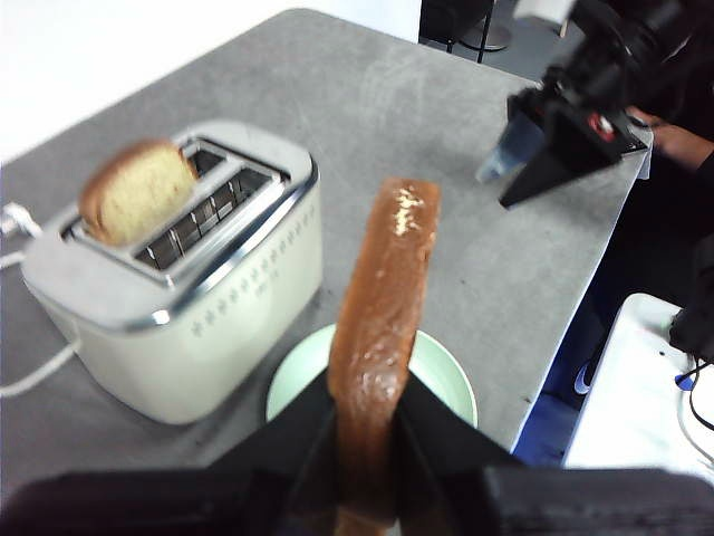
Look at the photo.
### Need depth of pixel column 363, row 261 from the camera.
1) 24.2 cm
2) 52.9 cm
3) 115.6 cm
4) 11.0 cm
4) 11.0 cm

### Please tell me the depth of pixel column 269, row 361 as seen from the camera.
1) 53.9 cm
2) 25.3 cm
1) 53.9 cm

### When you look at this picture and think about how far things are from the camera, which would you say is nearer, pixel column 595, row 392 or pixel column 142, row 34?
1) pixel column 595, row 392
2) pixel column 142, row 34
1) pixel column 595, row 392

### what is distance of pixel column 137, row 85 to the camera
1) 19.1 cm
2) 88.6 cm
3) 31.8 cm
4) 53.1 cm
2) 88.6 cm

